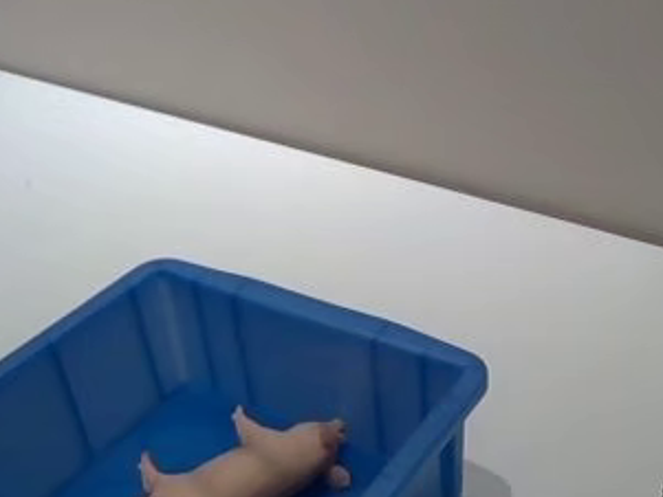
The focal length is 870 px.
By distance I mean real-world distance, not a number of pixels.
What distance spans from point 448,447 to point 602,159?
10.97 inches

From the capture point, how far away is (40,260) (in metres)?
0.581

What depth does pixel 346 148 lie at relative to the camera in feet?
2.201

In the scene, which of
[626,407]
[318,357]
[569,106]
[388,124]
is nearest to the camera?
[318,357]

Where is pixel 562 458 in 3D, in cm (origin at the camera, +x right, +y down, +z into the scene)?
(10.8, 9.8, 39.0)

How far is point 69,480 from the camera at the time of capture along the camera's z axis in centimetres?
39.7

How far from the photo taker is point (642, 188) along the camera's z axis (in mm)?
537

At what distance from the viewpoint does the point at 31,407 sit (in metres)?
0.374

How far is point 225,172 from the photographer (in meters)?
0.663

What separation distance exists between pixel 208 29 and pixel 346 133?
0.457ft

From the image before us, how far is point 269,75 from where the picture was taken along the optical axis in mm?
686

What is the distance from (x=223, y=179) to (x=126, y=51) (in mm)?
186

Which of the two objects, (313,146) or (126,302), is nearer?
(126,302)

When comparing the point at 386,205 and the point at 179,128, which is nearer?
the point at 386,205

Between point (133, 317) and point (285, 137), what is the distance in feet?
1.053

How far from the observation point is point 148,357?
1.396 feet

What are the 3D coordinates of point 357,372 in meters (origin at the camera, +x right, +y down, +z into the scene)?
(0.012, 0.054, 0.378)

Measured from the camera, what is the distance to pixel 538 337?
0.469 m

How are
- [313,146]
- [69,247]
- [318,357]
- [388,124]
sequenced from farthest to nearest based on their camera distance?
[313,146] → [388,124] → [69,247] → [318,357]

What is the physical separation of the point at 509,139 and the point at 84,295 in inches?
11.35

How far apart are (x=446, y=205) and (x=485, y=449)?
233 mm

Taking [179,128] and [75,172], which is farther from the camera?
[179,128]

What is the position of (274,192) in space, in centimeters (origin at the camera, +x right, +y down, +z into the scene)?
(-3.9, -3.9, 63.2)
